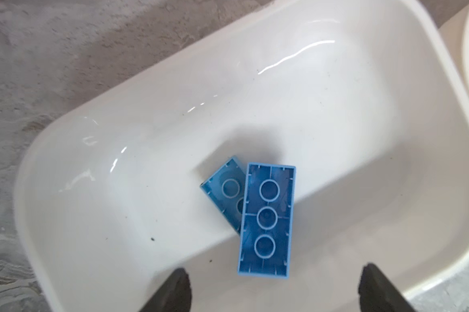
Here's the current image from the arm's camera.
Quick one: is the blue lego brick located at (267, 217) under 1.9 cm wide?
Answer: no
Please tell me the depth of the blue lego brick located at (267, 217) as seen from the camera. In centimeters, please. Just the number.
Answer: 17.0
